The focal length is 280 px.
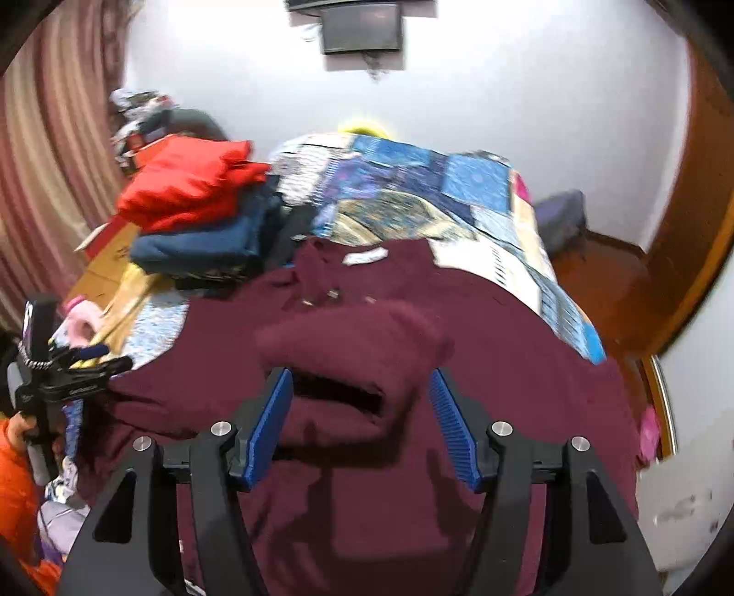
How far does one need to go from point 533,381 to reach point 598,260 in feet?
5.648

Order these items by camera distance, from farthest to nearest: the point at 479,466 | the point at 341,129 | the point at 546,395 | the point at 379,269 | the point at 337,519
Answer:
1. the point at 341,129
2. the point at 379,269
3. the point at 546,395
4. the point at 337,519
5. the point at 479,466

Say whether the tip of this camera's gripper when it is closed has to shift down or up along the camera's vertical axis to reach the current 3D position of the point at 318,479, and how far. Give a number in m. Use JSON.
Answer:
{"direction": "down", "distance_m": 0.079}

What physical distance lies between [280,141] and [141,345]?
57.88 inches

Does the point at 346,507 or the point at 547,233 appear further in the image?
the point at 547,233

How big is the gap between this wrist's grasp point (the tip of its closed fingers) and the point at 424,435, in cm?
8.3

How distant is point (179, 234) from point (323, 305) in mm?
267

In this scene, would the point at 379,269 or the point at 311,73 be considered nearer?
the point at 379,269

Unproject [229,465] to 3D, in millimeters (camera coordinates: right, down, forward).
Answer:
(-36, 45, 64)

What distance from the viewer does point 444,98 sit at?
1.105 metres

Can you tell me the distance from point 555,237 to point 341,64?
4.625 feet

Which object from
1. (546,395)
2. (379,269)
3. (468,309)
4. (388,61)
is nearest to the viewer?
(546,395)

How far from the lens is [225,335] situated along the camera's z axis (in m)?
0.312

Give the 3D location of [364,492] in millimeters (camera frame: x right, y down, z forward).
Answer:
(4, 119, 149)

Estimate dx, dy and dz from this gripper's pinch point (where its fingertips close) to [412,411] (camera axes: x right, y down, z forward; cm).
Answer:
(3.8, 4.0, 5.9)

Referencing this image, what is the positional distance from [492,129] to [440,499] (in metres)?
1.602

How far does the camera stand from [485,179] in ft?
2.234

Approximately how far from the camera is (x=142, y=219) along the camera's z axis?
0.359 meters

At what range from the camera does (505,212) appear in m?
0.653

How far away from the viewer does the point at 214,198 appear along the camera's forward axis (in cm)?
35.6

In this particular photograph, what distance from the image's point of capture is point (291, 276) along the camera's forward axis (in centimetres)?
38.1

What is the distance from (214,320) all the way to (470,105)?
1493 millimetres

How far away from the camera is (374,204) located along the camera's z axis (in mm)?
469

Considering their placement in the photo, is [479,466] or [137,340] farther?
[137,340]

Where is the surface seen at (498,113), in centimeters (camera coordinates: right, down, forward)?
(72.9, -98.3, 108.3)

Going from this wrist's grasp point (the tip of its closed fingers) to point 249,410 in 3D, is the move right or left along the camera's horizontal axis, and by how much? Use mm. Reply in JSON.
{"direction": "left", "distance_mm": 37}

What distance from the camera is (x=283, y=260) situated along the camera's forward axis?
0.458 metres
